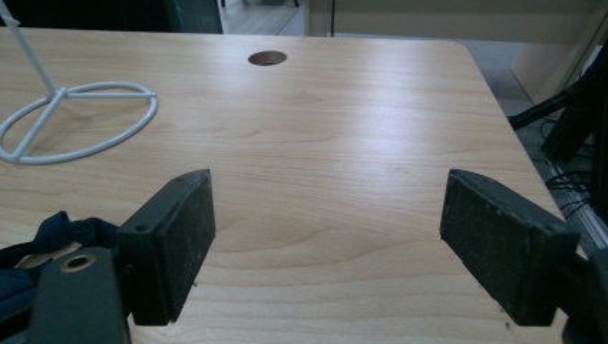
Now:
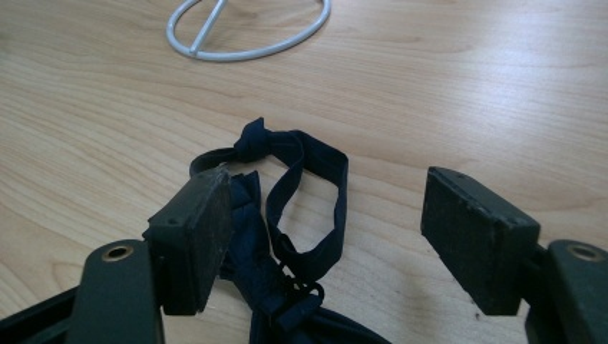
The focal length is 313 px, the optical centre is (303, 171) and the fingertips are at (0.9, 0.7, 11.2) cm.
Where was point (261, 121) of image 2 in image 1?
[62, 214]
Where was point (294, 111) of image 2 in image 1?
[107, 200]
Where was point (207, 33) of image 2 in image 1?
[32, 139]
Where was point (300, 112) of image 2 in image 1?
[112, 201]
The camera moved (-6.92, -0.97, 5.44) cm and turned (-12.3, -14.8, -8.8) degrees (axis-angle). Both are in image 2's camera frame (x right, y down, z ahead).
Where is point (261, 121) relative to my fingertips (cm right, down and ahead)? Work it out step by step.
Match in image 1: (62, 214)
Lens distortion: small
With the camera's turn undone = (62, 214) rotated by (12.3, 14.8, 8.8) degrees = (172, 118)
Disparity in x = 172 - 261 = -89 px
Pixels from centre = 172 - 303 = -131 px
Depth = (focal length · move right - pixels from centre · move ahead) / disparity = (313 · (-6.92) - (-131) · 5.44) / (-89) = (-2165.96 - (-712.64)) / (-89) = -1453.32 / (-89) = 16.3 cm
Right of the camera = (x - centre x) · depth / focal length = (261 - 303) · 16.3 / 313 = -2.2 cm
Down from the camera = (y - centre y) · depth / focal length = (121 - 171) · 16.3 / 313 = -2.6 cm
From the fingertips = (right, down, depth) - fingertips = (-2.2, -2.6, 16.3) - (0.9, 0.7, 11.2) = (-3.1, -3.3, 5.1) cm
If I closed now, would that point be between the fingertips? no
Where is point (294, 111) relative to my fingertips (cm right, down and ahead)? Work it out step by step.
Match in image 1: (107, 200)
Lens distortion: small
With the camera's turn undone = (107, 200) rotated by (12.3, 14.8, 8.8) degrees = (207, 111)
Disparity in x = 207 - 294 = -87 px
Pixels from centre = 207 - 303 = -96 px
Depth = (focal length · move right - pixels from centre · move ahead) / disparity = (313 · (-6.92) - (-96) · 5.44) / (-87) = (-2165.96 - (-522.24)) / (-87) = -1643.72 / (-87) = 18.9 cm
Right of the camera = (x - centre x) · depth / focal length = (294 - 303) · 18.9 / 313 = -0.5 cm
Down from the camera = (y - centre y) · depth / focal length = (111 - 171) · 18.9 / 313 = -3.6 cm
From the fingertips = (right, down, depth) - fingertips = (-0.5, -3.6, 18.9) - (0.9, 0.7, 11.2) = (-1.4, -4.3, 7.7) cm
If I closed now, would that point be between the fingertips? no
